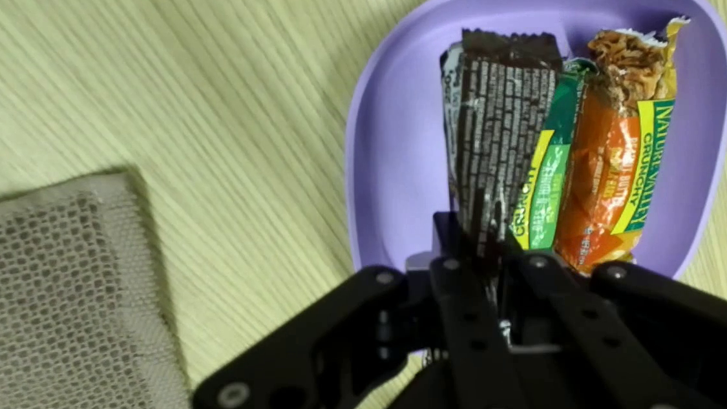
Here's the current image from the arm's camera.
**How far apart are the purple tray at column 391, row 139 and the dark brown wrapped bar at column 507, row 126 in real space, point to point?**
~101 millimeters

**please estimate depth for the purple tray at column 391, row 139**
~221 millimeters

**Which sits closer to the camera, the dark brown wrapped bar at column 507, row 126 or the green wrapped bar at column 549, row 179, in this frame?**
the dark brown wrapped bar

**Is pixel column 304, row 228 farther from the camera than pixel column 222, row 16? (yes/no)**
yes

